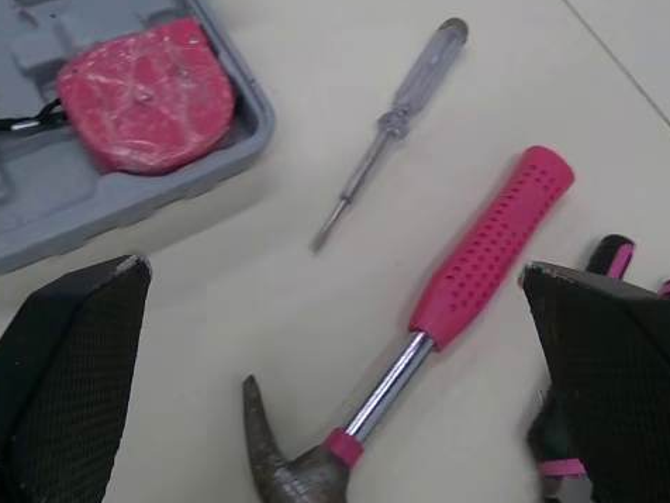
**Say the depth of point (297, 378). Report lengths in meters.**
0.192 m

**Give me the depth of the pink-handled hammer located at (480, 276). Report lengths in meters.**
0.208 m

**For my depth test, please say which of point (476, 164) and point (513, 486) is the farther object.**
point (476, 164)

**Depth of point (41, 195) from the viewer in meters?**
0.184 m

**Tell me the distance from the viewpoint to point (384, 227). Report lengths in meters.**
0.220 m

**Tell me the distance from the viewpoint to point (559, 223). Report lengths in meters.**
0.239 m

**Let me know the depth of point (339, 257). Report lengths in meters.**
0.211 m

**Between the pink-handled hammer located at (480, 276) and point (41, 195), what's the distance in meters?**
0.160 m

